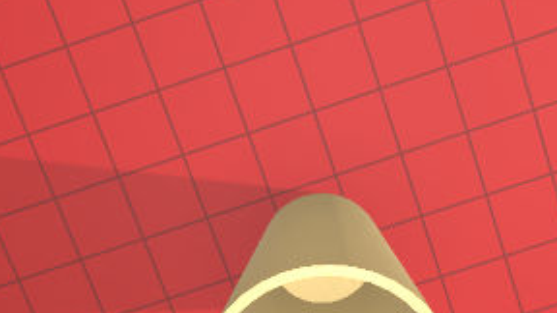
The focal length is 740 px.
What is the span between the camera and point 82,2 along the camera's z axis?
292 millimetres

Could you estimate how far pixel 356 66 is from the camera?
29.2 cm

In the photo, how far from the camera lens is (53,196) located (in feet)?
1.014

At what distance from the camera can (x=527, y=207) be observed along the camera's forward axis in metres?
0.302

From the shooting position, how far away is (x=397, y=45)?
290mm

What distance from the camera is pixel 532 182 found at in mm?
299

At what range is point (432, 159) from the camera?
0.299 meters

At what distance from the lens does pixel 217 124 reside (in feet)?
0.984

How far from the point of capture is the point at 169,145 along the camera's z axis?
30.3 centimetres
